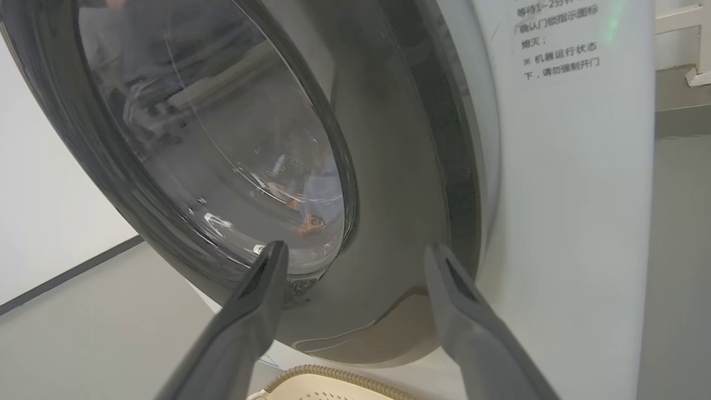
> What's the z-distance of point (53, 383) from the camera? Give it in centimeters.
About 83.8 cm.
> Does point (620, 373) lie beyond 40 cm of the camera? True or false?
false
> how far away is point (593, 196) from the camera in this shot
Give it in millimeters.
I'd say 157 mm.
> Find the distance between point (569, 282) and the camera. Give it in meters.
It's about 0.189 m away.
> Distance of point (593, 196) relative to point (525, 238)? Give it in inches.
It's about 1.6 in.
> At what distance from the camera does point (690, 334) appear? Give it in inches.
I'd say 17.4 in.
